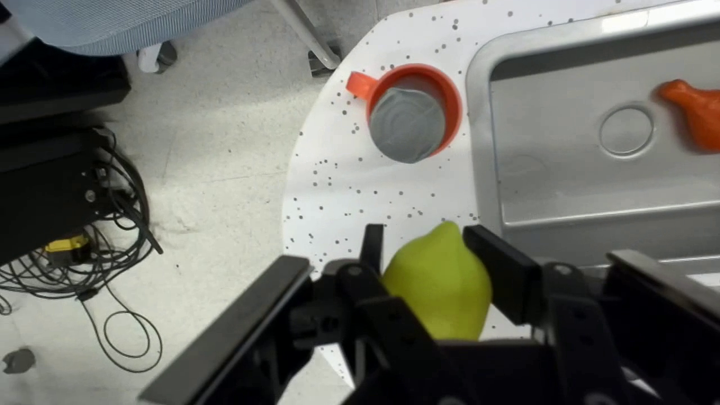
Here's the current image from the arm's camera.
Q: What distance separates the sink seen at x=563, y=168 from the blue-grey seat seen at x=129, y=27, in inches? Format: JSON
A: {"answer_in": 16.7}
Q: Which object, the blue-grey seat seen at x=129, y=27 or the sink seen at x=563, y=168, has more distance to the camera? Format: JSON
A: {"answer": "blue-grey seat"}
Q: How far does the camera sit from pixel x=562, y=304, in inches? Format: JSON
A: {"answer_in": 3.9}
